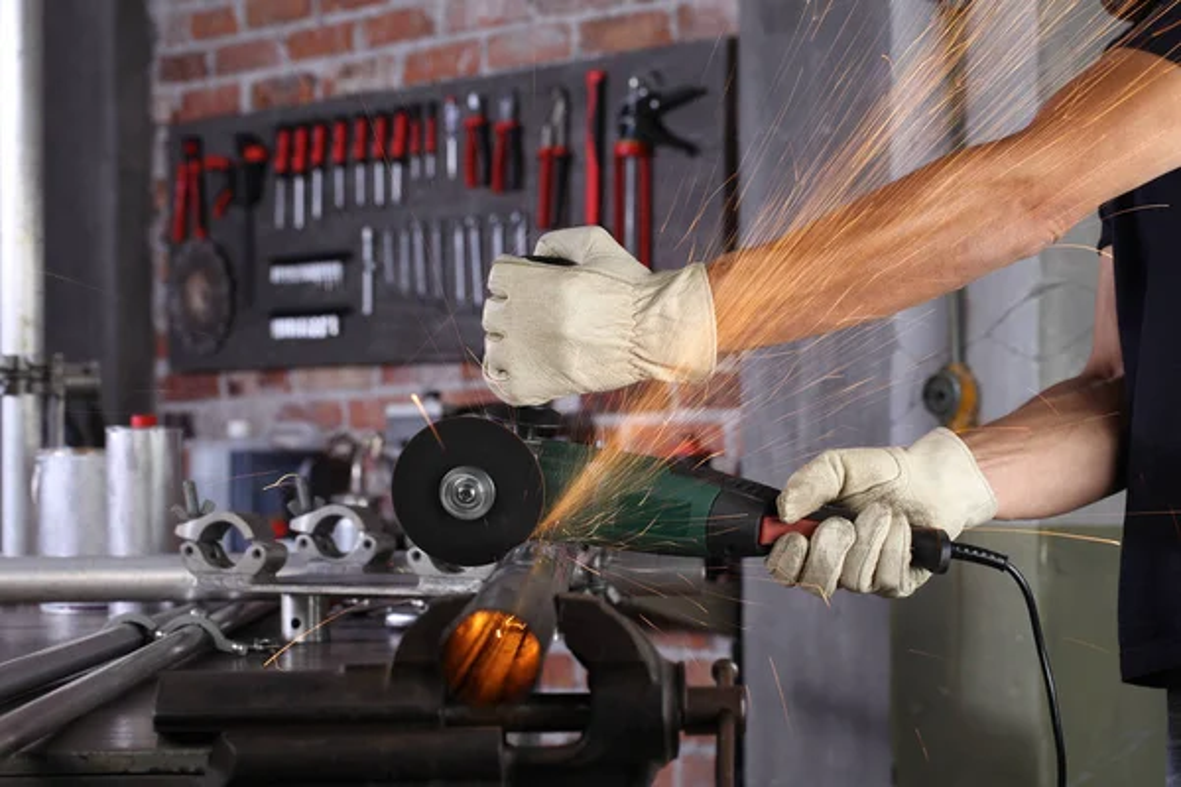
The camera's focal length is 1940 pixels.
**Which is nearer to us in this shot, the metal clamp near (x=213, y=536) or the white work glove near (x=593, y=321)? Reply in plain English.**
The metal clamp near (x=213, y=536) and the white work glove near (x=593, y=321) differ in depth, and the closer of them is the white work glove.

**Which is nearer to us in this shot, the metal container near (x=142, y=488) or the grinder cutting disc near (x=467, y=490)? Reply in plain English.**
The metal container near (x=142, y=488) and the grinder cutting disc near (x=467, y=490) differ in depth, and the closer of them is the grinder cutting disc.

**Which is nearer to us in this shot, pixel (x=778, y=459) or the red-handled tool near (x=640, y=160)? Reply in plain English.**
Pixel (x=778, y=459) and the red-handled tool near (x=640, y=160) differ in depth, and the closer of them is pixel (x=778, y=459).

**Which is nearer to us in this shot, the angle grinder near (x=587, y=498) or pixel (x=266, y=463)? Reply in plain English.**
The angle grinder near (x=587, y=498) and pixel (x=266, y=463) differ in depth, and the closer of them is the angle grinder near (x=587, y=498).

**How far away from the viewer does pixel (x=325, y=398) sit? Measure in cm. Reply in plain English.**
Along the camera's viewing axis, pixel (x=325, y=398) is 311.6cm out.

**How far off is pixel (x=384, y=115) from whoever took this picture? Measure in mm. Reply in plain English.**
From where the picture was taken, pixel (x=384, y=115) is about 3013mm away.

